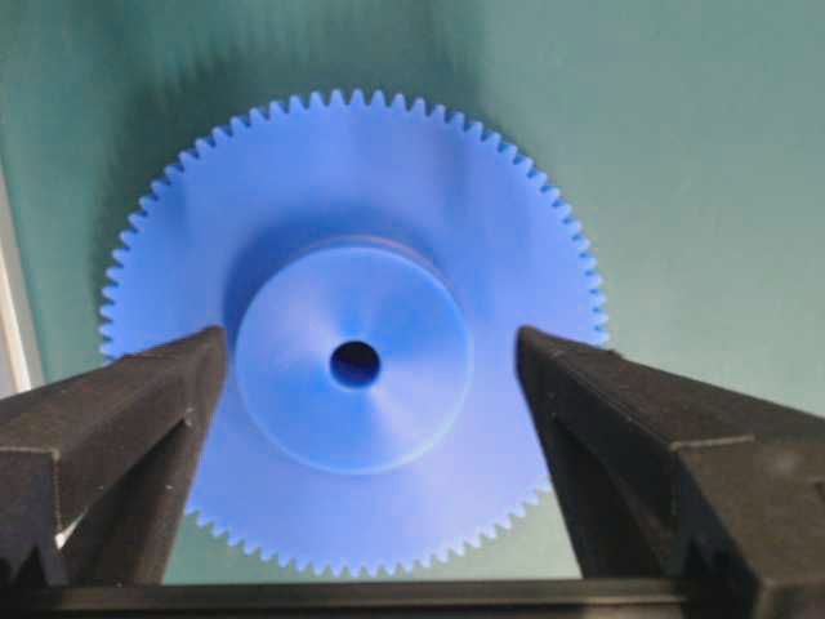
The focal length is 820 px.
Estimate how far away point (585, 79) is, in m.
0.204
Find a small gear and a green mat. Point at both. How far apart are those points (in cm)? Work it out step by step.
Small gear: at (349, 344), depth ~ 19.6 cm
Green mat: at (670, 155), depth ~ 20.9 cm
Gap in the image plane ~ 9.4 cm
Depth gap = 20.9 - 19.6 = 1.3 cm
Total distance = sqrt(gap in the image plane**2 + depth gap**2) = sqrt(9.4**2 + 1.3**2) = 9.5 cm
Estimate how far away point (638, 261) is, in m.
0.215
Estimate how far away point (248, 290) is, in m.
0.192
